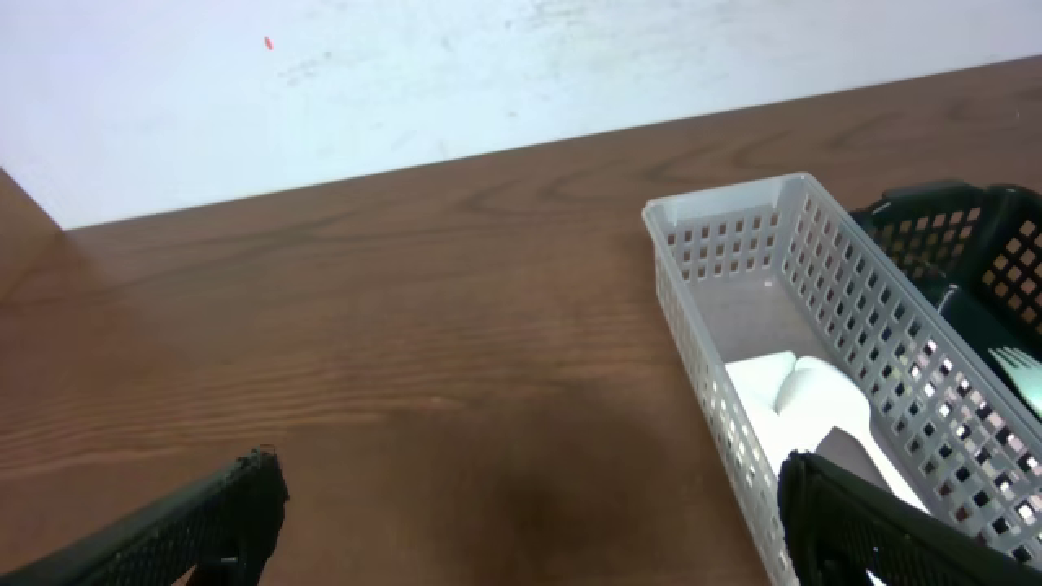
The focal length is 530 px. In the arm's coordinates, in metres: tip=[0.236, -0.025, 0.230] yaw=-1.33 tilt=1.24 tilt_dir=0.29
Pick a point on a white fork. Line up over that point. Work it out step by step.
White fork: pixel (1018, 363)
Spot straight below the gripper: below the image
Gap right in the image ≈ 0.296 m
Gap up in the image ≈ 0.167 m
Image right, in the arm's axes = (cos(yaw), sin(yaw)) = (cos(-1.33), sin(-1.33)) = (0.238, -0.971)
Image up, in the arm's axes = (-sin(yaw), cos(yaw)) = (0.971, 0.238)
Move = gap right × image right + gap up × image up = 0.296 × (0.238, -0.971) + 0.167 × (0.971, 0.238) = (0.233, -0.248) m
Target = tip + move = (0.236, -0.025) + (0.233, -0.248) = (0.469, -0.273) m
Distance to move = √(0.233² + (-0.248)²) = 0.340 m
Lined up to begin with (within 0.02 m)? 0.340 ≥ 0.02, so no
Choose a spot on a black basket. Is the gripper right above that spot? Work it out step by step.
Black basket: pixel (956, 230)
Spot straight below the gripper: below the image
Gap right in the image ≈ 0.280 m
Gap up in the image ≈ 0.246 m
Image right, in the arm's axes = (cos(yaw), sin(yaw)) = (cos(-1.33), sin(-1.33)) = (0.238, -0.971)
Image up, in the arm's axes = (-sin(yaw), cos(yaw)) = (0.971, 0.238)
Move = gap right × image right + gap up × image up = 0.280 × (0.238, -0.971) + 0.246 × (0.971, 0.238) = (0.306, -0.213) m
Target = tip + move = (0.236, -0.025) + (0.306, -0.213) = (0.542, -0.238) m
Distance to move = √(0.306² + (-0.213)²) = 0.373 m
Lined up (within 0.02 m)? 0.373 ≥ 0.02, so no
